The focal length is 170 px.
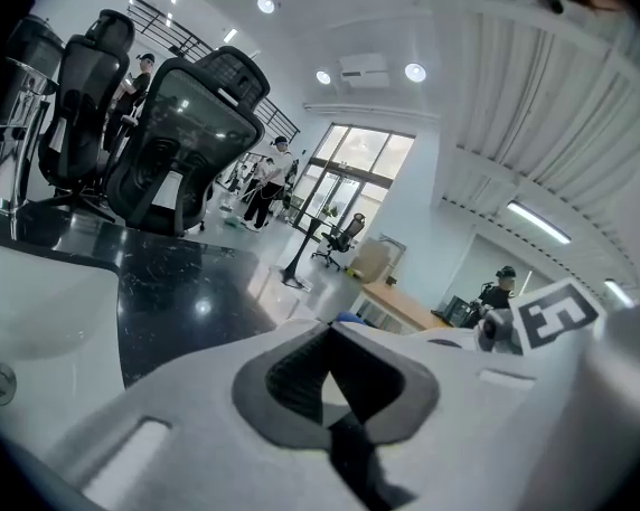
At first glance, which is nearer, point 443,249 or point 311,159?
point 443,249

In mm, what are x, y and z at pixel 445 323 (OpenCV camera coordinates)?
(1208, 687, 1349)

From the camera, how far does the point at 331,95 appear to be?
437.0cm

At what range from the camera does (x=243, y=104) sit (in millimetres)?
472

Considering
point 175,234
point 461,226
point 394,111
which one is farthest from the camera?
point 394,111

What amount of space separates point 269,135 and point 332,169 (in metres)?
2.456

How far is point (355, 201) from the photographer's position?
464.2 cm

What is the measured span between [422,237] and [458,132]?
247.5 centimetres

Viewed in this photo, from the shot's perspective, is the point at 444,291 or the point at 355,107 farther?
the point at 355,107

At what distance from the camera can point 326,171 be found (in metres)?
5.180

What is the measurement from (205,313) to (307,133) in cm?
673.6

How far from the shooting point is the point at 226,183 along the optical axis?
15.421ft

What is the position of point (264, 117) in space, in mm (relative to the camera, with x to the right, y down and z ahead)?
(-1837, -4357, 4309)

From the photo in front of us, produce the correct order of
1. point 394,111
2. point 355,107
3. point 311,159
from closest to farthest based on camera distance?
point 394,111
point 355,107
point 311,159

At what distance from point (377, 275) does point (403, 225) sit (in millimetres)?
1361

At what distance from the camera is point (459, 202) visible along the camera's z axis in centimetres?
296.6

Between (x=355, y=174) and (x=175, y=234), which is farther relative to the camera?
(x=355, y=174)

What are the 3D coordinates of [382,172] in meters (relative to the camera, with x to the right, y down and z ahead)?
(1.750, -2.345, 4.263)

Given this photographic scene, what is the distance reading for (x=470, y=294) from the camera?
3.001 m

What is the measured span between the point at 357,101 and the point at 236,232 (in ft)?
17.167

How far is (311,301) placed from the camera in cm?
170.1

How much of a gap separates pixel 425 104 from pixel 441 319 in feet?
16.445

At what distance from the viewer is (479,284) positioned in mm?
2914
